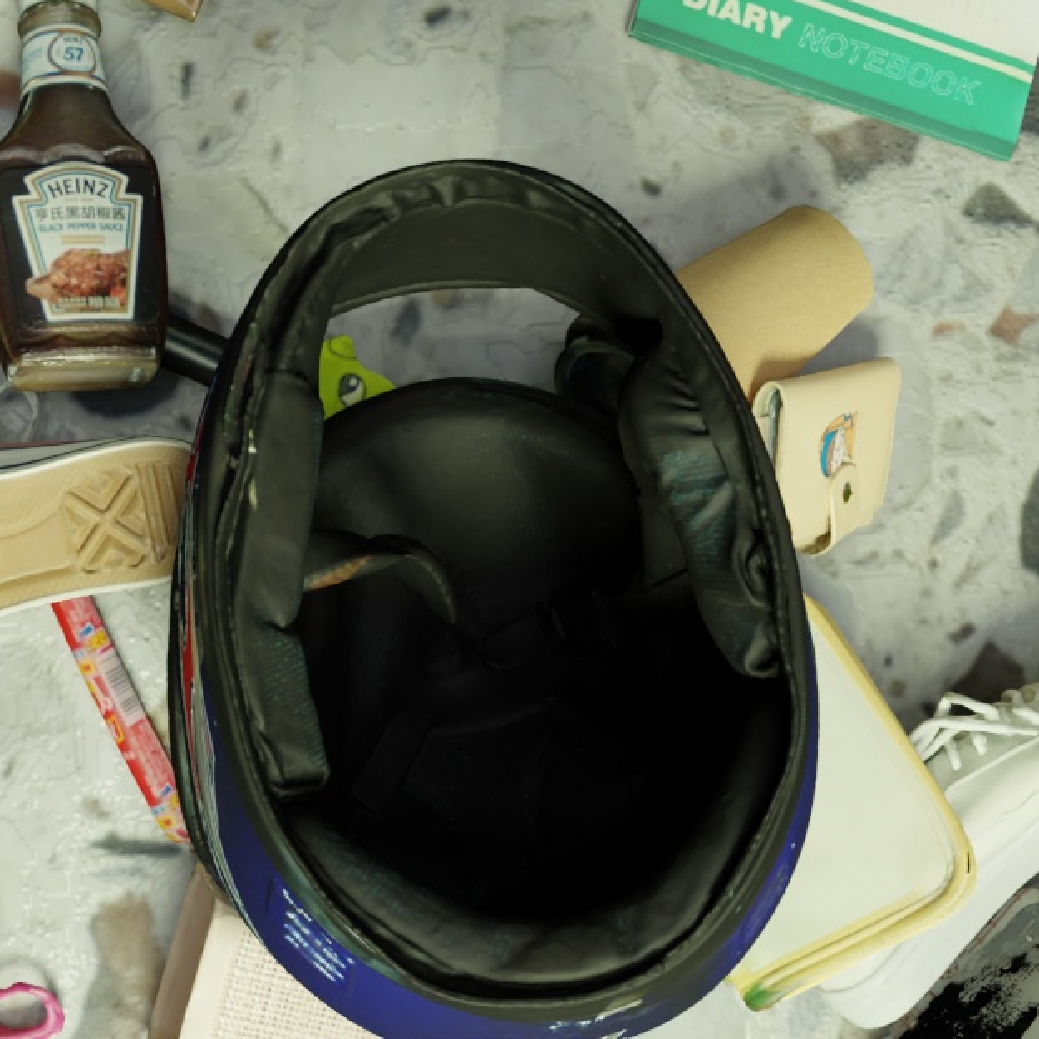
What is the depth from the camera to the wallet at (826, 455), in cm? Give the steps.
Opposite edges: (825, 370), (825, 552)
True size across the line of sight ≈ 8.4 cm
Size in pixels = 552 - 370 = 182 px
Focal length ≈ 1530 px
Distance from the camera = focal length · true size / size in pixels = 1530 · 8.4 / 182 = 70.6 cm
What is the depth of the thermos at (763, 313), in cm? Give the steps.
Opposite edges: (712, 333), (862, 248)
True size across the line of sight ≈ 8.0 cm
Size in pixels = √((862 - 712)² + (333 - 248)²) = 172 px
Distance from the camera = focal length · true size / size in pixels = 1530 · 8.0 / 172 = 71.2 cm
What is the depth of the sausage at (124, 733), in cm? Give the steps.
Opposite edges: (69, 599), (185, 844)
True size across the line of sight ≈ 12.4 cm
Size in pixels = √((185 - 69)² + (844 - 599)²) = 271 px
Distance from the camera = focal length · true size / size in pixels = 1530 · 12.4 / 271 = 70.0 cm
